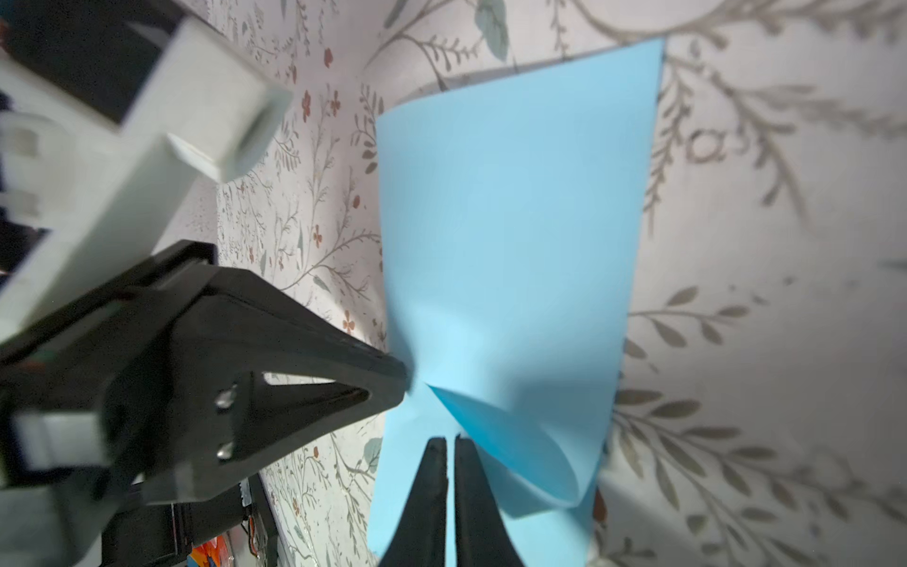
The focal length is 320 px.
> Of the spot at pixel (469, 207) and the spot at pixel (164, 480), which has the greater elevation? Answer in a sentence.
The one that's higher is the spot at pixel (164, 480).
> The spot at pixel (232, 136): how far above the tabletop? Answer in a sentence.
Measured up from the tabletop, the spot at pixel (232, 136) is at 2.4 inches.
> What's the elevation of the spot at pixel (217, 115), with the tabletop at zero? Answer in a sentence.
The spot at pixel (217, 115) is 2.6 inches above the tabletop.
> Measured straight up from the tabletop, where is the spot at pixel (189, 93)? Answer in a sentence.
Measured up from the tabletop, the spot at pixel (189, 93) is at 2.8 inches.
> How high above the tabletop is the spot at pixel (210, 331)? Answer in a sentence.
Measured up from the tabletop, the spot at pixel (210, 331) is at 2.7 inches.
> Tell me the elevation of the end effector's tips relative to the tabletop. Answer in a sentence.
The fingertips are 0.8 inches off the tabletop.
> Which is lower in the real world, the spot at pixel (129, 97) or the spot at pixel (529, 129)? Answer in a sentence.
Of the spot at pixel (129, 97) and the spot at pixel (529, 129), the spot at pixel (529, 129) is lower.
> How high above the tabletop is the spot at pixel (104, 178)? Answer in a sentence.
The spot at pixel (104, 178) is 3.4 inches above the tabletop.
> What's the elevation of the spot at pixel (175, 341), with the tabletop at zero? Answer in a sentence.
The spot at pixel (175, 341) is 3.0 inches above the tabletop.
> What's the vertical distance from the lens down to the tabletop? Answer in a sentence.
The lens's height over the tabletop is 3.1 inches.
